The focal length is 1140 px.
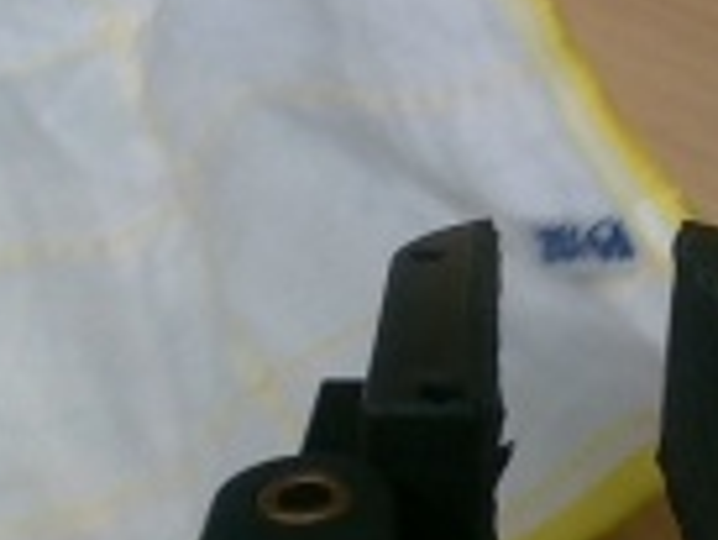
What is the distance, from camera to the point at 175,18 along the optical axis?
224 millimetres

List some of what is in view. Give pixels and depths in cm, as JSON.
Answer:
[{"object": "small blue tag", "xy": [579, 243], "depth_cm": 19.2}]

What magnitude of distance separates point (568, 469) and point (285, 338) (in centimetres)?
4.8

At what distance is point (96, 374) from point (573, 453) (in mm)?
75

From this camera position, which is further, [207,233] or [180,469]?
[207,233]

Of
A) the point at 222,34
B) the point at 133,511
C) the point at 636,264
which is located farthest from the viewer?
the point at 222,34

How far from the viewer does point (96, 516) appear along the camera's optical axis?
0.167 meters

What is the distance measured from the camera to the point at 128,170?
8.25 inches

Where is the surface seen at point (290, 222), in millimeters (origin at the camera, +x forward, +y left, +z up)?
(190, 11, 8)

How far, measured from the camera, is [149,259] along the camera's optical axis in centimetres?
19.7

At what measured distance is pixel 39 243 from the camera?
0.200m

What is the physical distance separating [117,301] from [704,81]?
0.117m

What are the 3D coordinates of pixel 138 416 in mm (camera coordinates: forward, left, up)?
(177, 33, -22)

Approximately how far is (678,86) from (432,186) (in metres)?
0.057

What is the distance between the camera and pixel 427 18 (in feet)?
0.751

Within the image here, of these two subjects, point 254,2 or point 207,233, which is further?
point 254,2

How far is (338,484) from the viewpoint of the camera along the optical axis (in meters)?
0.074

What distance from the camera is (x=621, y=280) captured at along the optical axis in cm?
18.8
